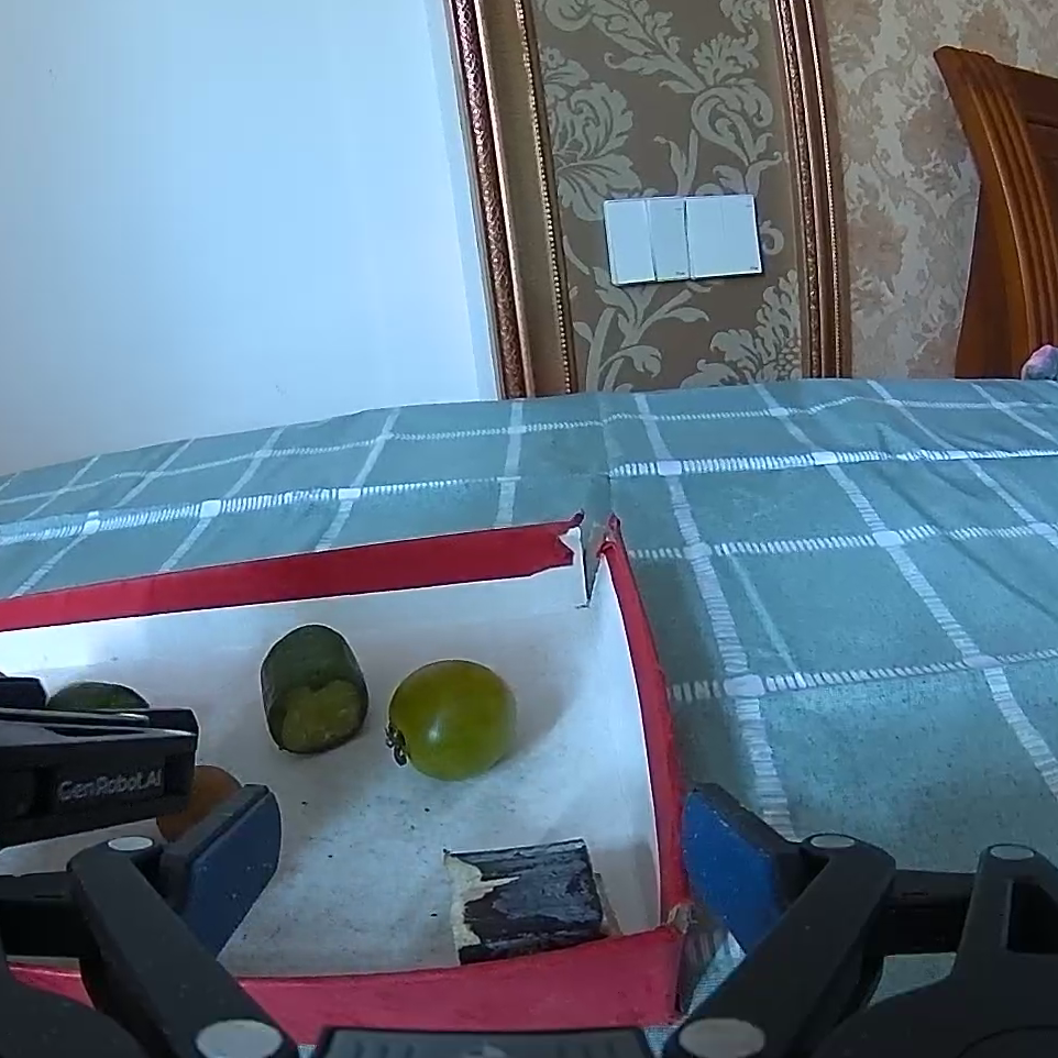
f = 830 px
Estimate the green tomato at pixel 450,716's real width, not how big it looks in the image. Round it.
4 centimeters
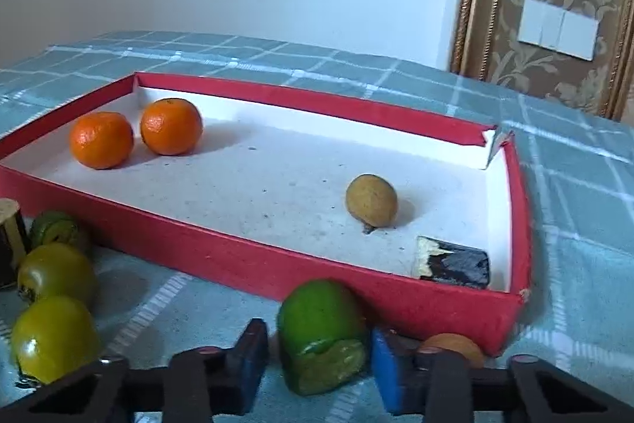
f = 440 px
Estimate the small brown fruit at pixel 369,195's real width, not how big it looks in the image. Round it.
3 centimeters
